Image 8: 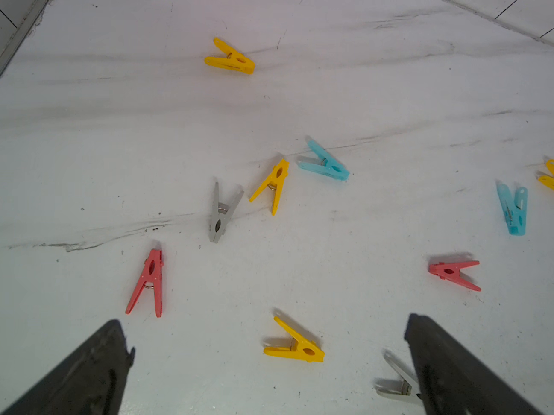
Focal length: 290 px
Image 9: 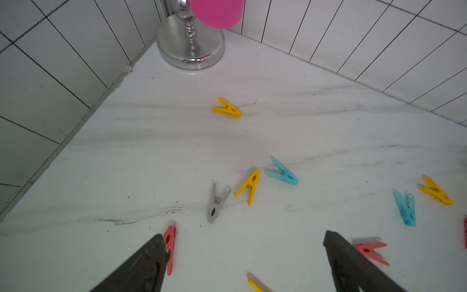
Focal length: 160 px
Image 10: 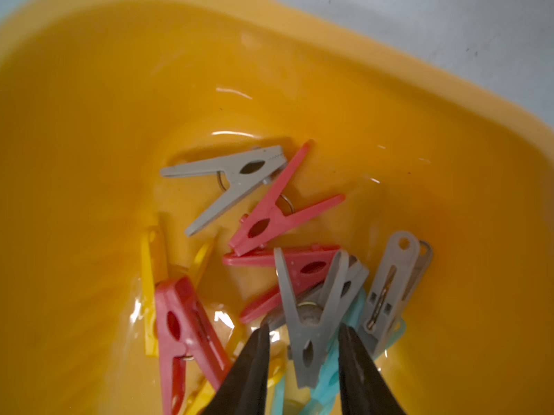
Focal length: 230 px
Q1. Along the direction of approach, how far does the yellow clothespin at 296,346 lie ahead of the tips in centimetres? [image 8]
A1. Approximately 10.6 cm.

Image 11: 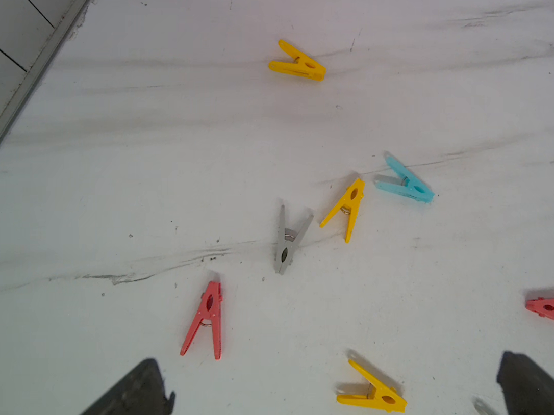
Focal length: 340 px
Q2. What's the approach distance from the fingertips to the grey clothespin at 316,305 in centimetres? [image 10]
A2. The grey clothespin at 316,305: 1.0 cm.

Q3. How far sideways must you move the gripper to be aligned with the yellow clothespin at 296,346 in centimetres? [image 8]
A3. Around 3.6 cm to the right.

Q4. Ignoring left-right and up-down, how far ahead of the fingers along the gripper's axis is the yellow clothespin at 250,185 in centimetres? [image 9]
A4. 15.4 cm or so.

